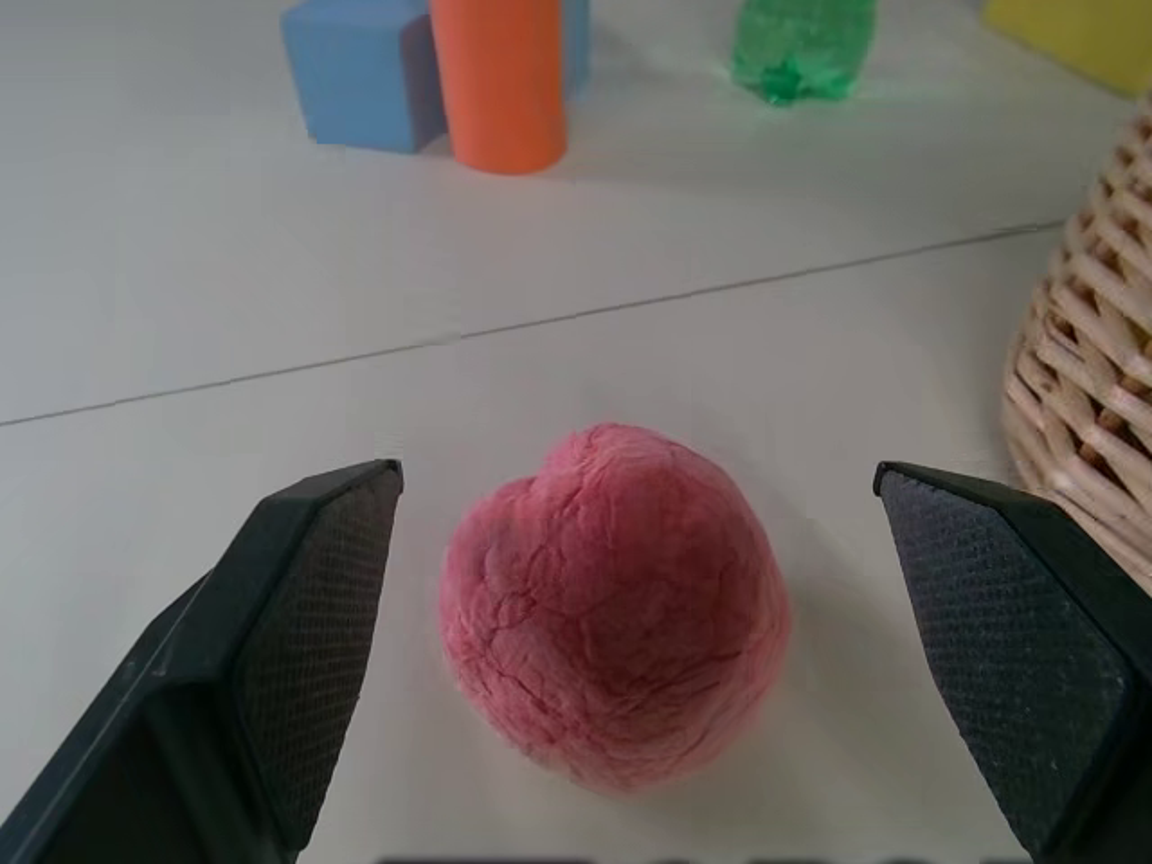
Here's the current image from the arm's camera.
I'd like to know the width of the pink fruit.
A. 3.6 centimetres
B. 5.8 centimetres
B
